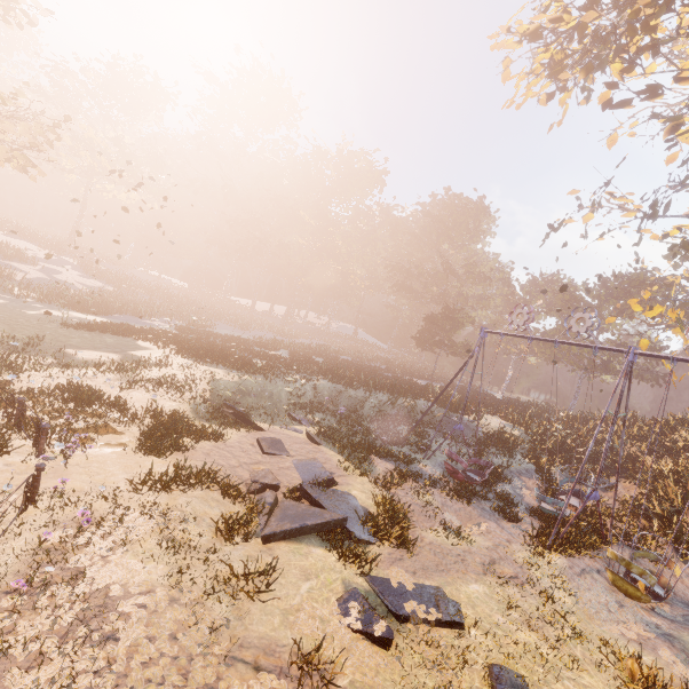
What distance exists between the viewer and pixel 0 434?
8277 mm

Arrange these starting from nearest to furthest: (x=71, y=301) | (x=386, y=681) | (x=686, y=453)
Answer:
(x=386, y=681), (x=686, y=453), (x=71, y=301)

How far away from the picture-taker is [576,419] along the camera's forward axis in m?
29.7

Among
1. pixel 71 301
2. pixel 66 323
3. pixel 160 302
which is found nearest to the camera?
pixel 66 323

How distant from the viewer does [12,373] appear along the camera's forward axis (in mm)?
12834

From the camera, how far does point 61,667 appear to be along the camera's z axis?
4.13m

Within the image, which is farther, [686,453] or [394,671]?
[686,453]

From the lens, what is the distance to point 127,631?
4742 mm

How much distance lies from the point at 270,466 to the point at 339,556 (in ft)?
14.4

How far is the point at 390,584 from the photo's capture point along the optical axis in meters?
7.31

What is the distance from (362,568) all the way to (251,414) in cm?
991

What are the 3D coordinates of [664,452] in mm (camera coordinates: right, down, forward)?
(17645, 5947, 19825)

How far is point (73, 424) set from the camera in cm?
1040

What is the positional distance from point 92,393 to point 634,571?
54.3 ft

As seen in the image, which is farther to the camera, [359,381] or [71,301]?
[71,301]

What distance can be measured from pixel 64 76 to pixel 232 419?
56684 millimetres

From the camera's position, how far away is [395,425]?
66.6 feet

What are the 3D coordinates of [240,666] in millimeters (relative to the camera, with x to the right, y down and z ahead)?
(-1382, 4320, 4991)

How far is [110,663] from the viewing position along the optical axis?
14.3ft

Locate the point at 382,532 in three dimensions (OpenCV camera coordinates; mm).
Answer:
(907, 4385, 8564)

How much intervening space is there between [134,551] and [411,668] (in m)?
4.74

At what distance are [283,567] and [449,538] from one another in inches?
190

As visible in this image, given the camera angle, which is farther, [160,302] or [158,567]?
[160,302]
